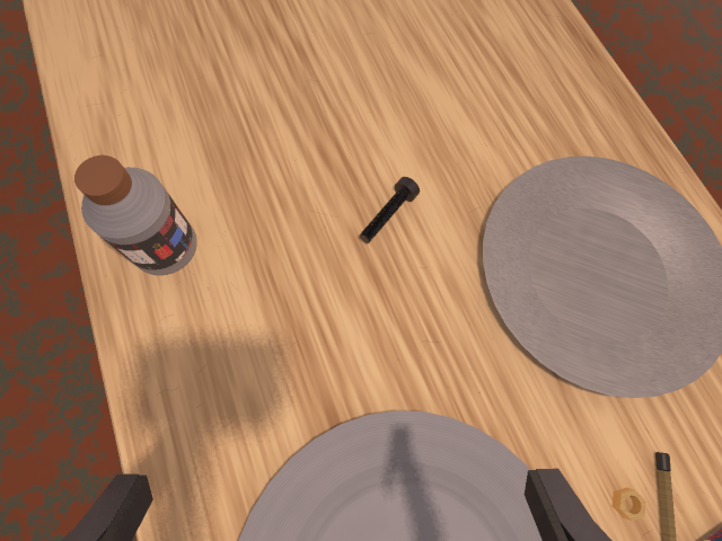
Do you think the nut at x=636, y=500 or the plate at x=606, y=276 is closer to the camera? Answer in JSON.
Answer:
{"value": "nut"}
How far into the scene is the bolt at x=384, y=215, counting from the camera? Give it in m. Answer in JSON.
Answer:
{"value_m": 0.398}
closest to cam between the bottle at x=134, y=215 and the point at x=499, y=183? Answer in JSON.
Answer:
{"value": "bottle at x=134, y=215"}
The point at x=44, y=514 vs the point at x=117, y=192: is the first one farther from the camera? Answer in JSON.
Answer:
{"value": true}
Please tell me the depth of the point at x=69, y=333 as seen from the camera. Give it in m. Answer in JSON.
Answer:
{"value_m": 1.188}
Compare the depth of the point at x=686, y=258 and the point at x=69, y=304. Which is farther? Answer in JSON.
Answer:
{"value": "point at x=69, y=304"}
how far away is the point at x=528, y=289 from the camera in this shot
Give it in m. Answer in JSON.
Answer:
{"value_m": 0.393}
